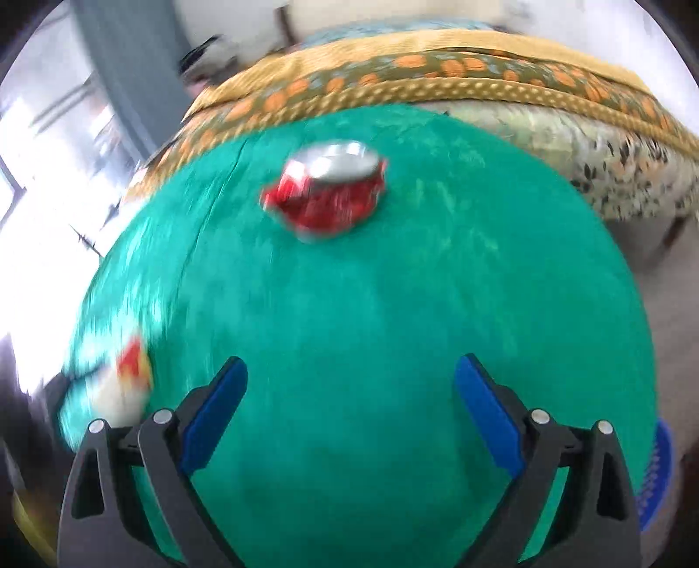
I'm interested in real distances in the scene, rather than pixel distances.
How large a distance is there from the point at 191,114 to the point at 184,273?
0.73 meters

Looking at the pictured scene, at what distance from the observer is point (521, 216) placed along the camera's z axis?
16.4 cm

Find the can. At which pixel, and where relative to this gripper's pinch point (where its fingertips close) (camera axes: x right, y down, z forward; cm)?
(326, 188), offset (-1.6, -9.9, 3.2)

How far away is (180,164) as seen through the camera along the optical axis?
393 mm

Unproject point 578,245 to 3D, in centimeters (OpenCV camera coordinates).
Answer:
(16.4, -3.1, 14.0)

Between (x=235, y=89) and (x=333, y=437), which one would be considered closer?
(x=333, y=437)

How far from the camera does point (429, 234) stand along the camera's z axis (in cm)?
17.3

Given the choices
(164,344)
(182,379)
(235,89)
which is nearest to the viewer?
(182,379)

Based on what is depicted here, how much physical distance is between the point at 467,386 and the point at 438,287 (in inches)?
2.57

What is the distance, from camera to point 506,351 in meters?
0.12

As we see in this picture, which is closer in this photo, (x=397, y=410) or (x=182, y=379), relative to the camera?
(x=397, y=410)

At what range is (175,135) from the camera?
523mm

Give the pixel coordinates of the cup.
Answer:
(125, 385)

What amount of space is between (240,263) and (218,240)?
49mm

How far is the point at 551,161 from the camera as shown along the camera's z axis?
0.34 meters

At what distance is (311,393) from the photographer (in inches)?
5.24

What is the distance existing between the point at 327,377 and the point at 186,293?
14.7 centimetres

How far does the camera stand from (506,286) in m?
0.14

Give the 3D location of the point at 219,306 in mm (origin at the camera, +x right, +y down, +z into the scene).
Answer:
(-97, 13, 182)
